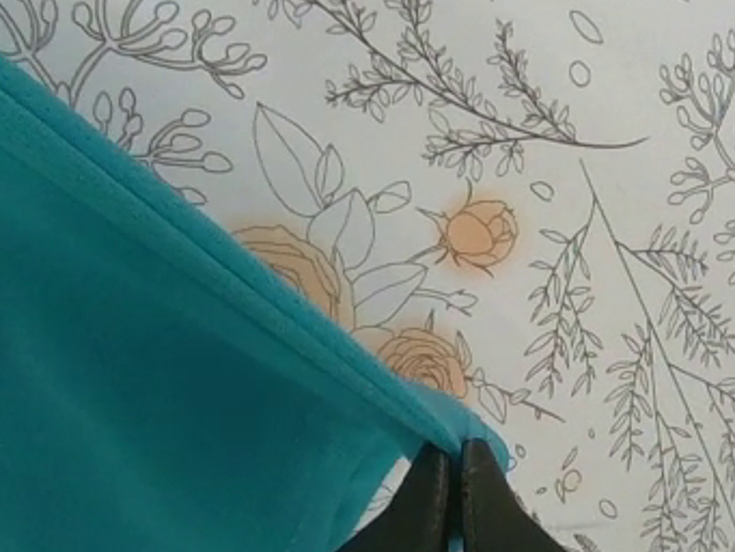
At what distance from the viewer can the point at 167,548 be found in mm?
186

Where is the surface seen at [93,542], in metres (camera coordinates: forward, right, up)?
(0.183, -0.058, -0.057)

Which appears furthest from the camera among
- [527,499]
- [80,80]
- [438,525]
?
[527,499]

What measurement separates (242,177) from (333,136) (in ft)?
0.072

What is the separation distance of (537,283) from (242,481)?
0.286ft

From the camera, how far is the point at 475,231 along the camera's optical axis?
206mm

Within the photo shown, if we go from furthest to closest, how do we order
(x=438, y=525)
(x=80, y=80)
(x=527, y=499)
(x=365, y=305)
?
(x=527, y=499), (x=365, y=305), (x=80, y=80), (x=438, y=525)

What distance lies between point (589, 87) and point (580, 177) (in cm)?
2.3

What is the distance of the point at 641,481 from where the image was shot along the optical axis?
233 millimetres

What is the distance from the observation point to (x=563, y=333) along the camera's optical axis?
0.218 m

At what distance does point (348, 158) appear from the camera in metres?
0.193

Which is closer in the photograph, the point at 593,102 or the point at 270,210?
the point at 270,210

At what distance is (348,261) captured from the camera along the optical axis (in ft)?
0.641

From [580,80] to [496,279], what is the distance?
2.12 inches

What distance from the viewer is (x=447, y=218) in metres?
0.203

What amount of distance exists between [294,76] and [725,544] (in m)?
0.188

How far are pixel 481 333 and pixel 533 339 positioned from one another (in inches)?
0.61

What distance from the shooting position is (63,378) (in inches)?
6.92

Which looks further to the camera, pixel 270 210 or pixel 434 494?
pixel 270 210

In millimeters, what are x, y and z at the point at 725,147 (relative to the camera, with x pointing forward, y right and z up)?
(230, 100, 36)

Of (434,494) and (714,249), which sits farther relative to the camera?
(714,249)

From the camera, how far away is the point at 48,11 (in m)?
0.170

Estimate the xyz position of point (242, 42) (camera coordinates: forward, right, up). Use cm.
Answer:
(18.3, -2.5, 4.8)
